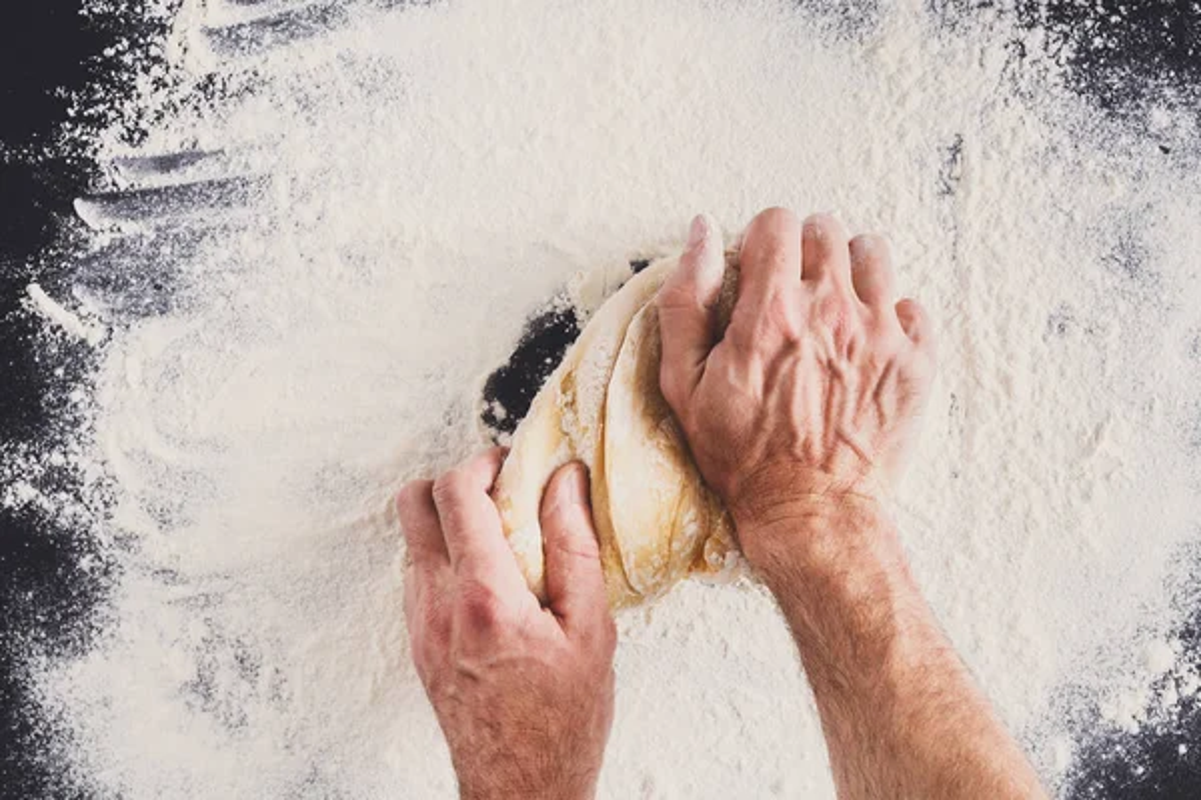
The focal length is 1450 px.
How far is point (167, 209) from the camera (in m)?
0.699
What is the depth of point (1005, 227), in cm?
70.3
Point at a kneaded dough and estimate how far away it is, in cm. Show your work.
Location: (619, 457)
Endpoints: (607, 301), (631, 605)
Apparent size = sqrt((631 - 607)**2 + (605 - 301)**2) = 305 px
Physical size ~ 13.5 cm
Distance from the camera = focal length * physical size / apparent size = 1450 * 13.5 / 305 = 64.2 cm
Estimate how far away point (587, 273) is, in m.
0.695
